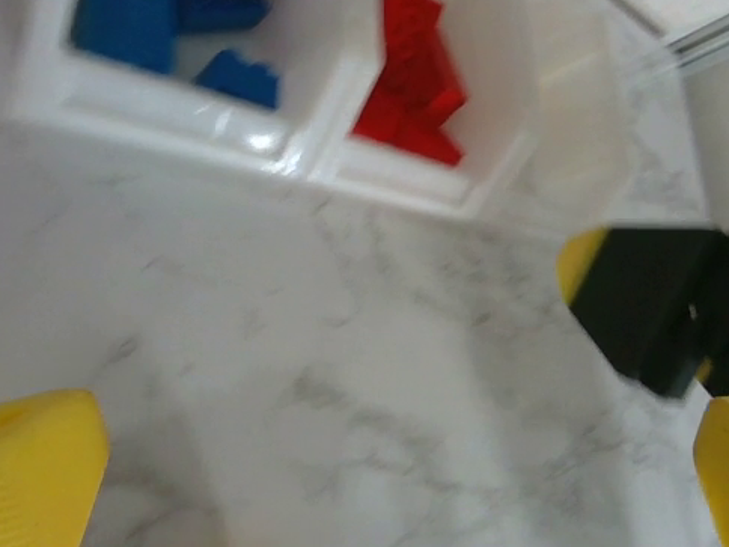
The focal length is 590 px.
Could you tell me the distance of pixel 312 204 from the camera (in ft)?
1.049

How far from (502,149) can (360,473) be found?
191mm

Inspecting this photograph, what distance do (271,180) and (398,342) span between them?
11.4cm

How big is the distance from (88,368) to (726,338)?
23.1 cm

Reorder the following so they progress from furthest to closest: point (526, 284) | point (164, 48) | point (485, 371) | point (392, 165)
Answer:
point (526, 284) → point (485, 371) → point (392, 165) → point (164, 48)

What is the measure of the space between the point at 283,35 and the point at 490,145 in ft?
0.427

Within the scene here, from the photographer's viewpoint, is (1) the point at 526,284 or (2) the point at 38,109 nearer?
(2) the point at 38,109

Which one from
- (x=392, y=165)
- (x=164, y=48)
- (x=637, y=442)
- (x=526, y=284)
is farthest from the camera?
(x=637, y=442)

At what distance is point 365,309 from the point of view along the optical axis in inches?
12.88

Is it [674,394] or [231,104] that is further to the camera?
[231,104]

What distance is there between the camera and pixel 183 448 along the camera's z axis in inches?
9.95

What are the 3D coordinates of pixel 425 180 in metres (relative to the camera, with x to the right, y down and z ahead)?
(0.033, -0.051, 0.318)

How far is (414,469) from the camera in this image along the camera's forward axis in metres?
0.325

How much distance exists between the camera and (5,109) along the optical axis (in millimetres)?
236

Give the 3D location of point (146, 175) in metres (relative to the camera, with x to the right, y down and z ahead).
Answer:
(-0.097, -0.044, 0.266)

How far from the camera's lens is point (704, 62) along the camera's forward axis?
0.750 meters

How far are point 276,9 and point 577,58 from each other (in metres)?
0.248

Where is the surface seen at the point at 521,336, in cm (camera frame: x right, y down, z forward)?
(10.9, 4.4, 40.7)

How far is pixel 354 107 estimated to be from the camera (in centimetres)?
26.6

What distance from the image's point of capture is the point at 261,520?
0.267 metres

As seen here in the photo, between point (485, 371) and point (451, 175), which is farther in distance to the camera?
point (485, 371)

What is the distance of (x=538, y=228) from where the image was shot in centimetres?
39.1

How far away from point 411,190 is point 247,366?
0.411 ft
